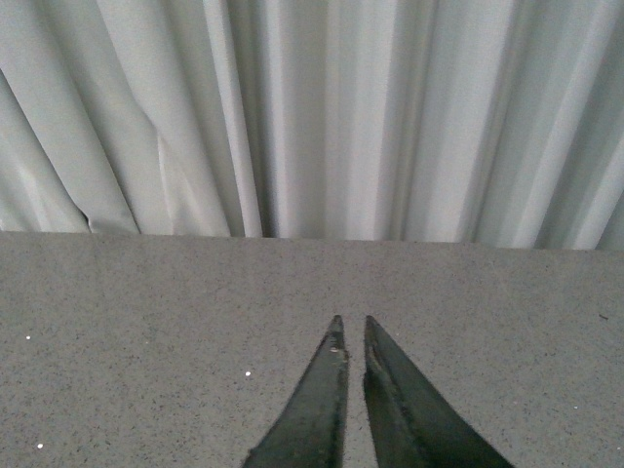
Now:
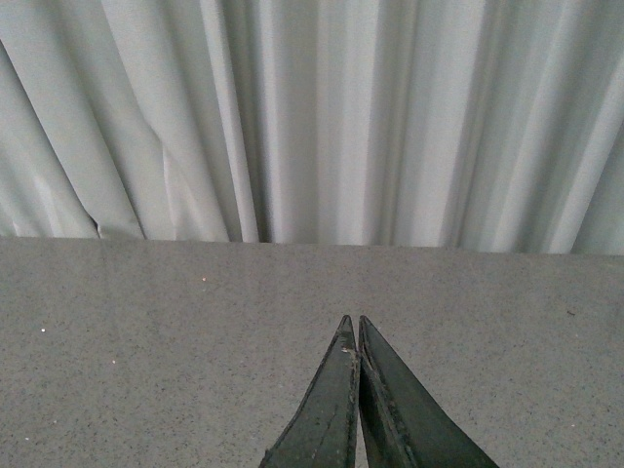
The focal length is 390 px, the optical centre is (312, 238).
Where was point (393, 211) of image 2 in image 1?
[406, 204]
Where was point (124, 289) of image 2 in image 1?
[117, 290]
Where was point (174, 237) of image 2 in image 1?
[170, 231]
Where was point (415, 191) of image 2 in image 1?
[431, 183]
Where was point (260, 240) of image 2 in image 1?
[264, 235]
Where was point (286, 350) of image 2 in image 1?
[296, 360]
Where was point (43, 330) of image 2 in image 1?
[28, 337]
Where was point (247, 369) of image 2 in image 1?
[254, 382]
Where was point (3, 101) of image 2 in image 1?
out of view
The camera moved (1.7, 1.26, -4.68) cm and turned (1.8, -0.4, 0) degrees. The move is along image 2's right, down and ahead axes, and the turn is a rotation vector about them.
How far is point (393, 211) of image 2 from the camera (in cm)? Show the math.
Same point in image 1: (406, 204)
Lens distortion: small
Without the rotation = (406, 204) rotated by (-1.8, 0.4, 0) degrees = (409, 216)
Disparity in x = 409 - 393 = 16 px
Pixels from centre = 409 - 312 = 97 px
Depth = (focal length · move right - pixels from centre · move ahead) / disparity = (390 · 1.7 - 97 · (-4.68)) / 16 = (663 - (-453.96)) / 16 = 1116.96 / 16 = 69.8 cm
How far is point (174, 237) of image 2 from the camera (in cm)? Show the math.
Same point in image 1: (170, 231)
Lens distortion: small
Without the rotation = (170, 231) rotated by (-1.8, 0.4, 0) degrees = (173, 243)
Disparity in y = 243 - 237 = 6 px, too small to triangulate
Depth by eye ≈ 71.3 cm
